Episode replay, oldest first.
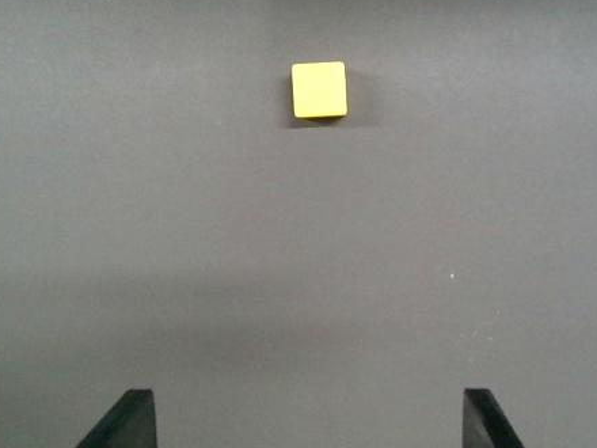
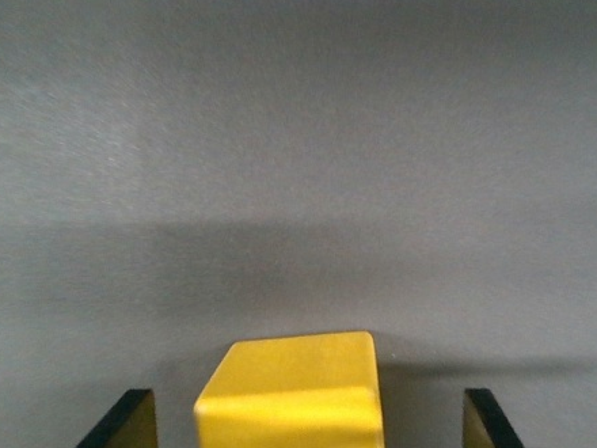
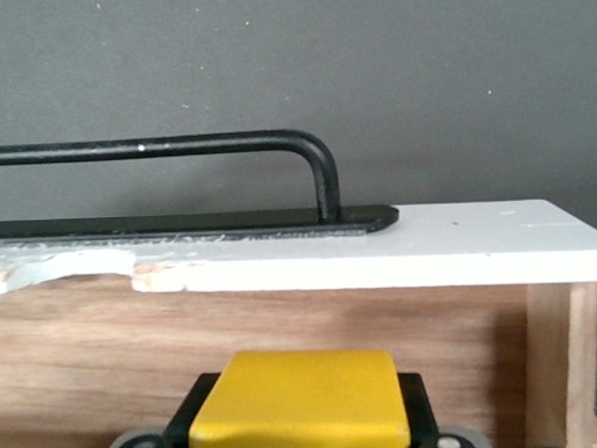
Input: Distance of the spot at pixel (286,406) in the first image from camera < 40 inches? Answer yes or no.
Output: Yes.
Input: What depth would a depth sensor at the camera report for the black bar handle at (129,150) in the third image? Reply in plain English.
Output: Seen from the camera, the black bar handle at (129,150) in the third image lies at a depth of 7.3 inches.
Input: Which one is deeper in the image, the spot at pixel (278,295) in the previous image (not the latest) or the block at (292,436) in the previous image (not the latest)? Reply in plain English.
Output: For the block at (292,436) in the previous image (not the latest) versus the spot at pixel (278,295) in the previous image (not the latest), the deeper object is the spot at pixel (278,295) in the previous image (not the latest).
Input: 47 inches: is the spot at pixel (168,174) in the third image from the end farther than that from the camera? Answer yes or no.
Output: No.
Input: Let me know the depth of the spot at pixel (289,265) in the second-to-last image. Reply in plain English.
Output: The distance from the camera to the spot at pixel (289,265) in the second-to-last image is 7.2 inches.
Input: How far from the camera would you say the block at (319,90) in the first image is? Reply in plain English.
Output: The block at (319,90) in the first image is at a depth of 19.7 inches.
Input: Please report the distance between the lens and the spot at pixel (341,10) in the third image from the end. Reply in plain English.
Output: The image puts the spot at pixel (341,10) in the third image from the end at a depth of 21.1 inches.
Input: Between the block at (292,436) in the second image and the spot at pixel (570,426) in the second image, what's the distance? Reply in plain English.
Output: In the real scene, the block at (292,436) in the second image and the spot at pixel (570,426) in the second image are separated by 4.3 inches, point to point.
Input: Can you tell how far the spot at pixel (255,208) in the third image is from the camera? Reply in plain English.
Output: The image puts the spot at pixel (255,208) in the third image at a depth of 13.5 inches.
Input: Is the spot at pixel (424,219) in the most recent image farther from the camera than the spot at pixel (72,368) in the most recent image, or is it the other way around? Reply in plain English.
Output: Comparing how far the spot at pixel (424,219) in the most recent image and the spot at pixel (72,368) in the most recent image are from the camera, the farther is the spot at pixel (72,368) in the most recent image.
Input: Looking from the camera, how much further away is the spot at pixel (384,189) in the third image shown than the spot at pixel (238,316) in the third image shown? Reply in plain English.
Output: The front-to-back separation from the spot at pixel (238,316) in the third image shown back to the spot at pixel (384,189) in the third image shown is 4.0 inches.
